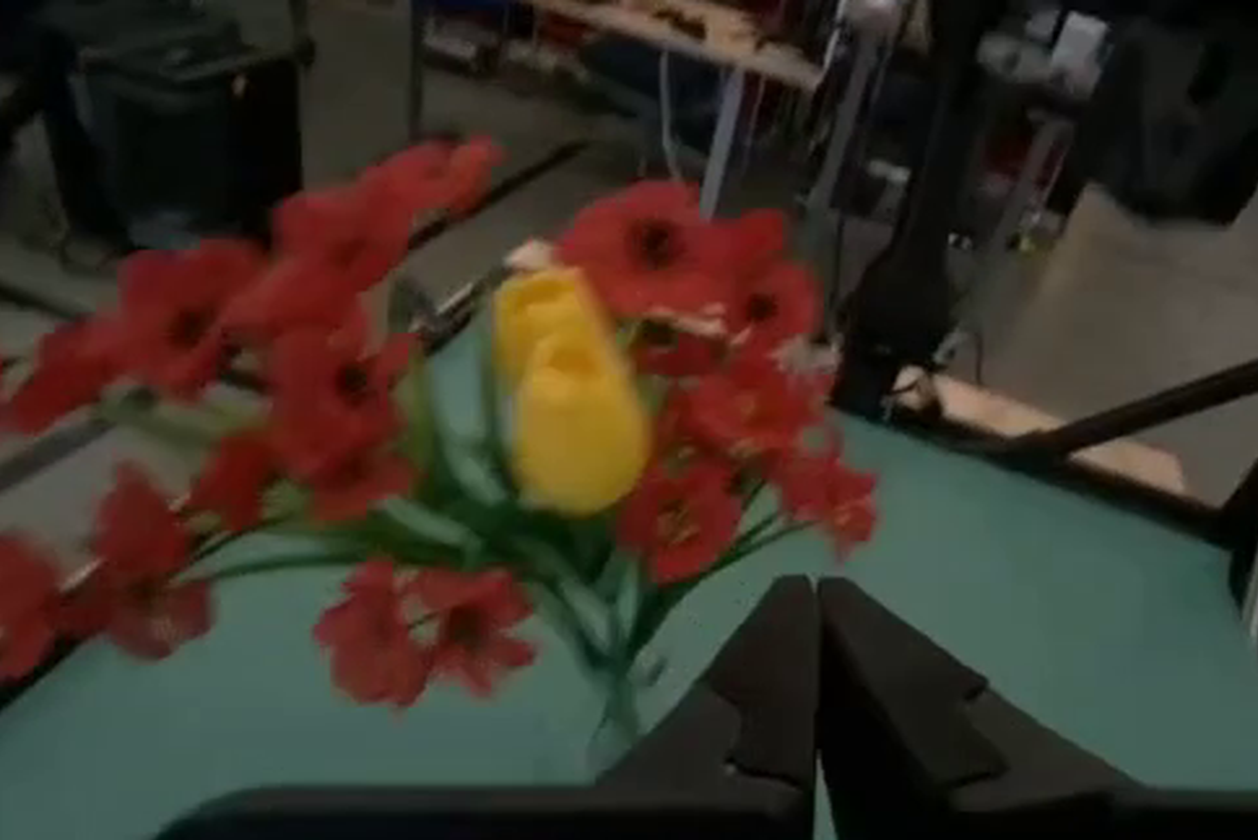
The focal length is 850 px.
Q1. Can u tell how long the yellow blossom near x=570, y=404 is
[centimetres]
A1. about 4.6 cm

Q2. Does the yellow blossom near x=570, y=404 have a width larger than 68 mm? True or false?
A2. false

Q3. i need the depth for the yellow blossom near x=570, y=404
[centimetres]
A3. about 19.1 cm

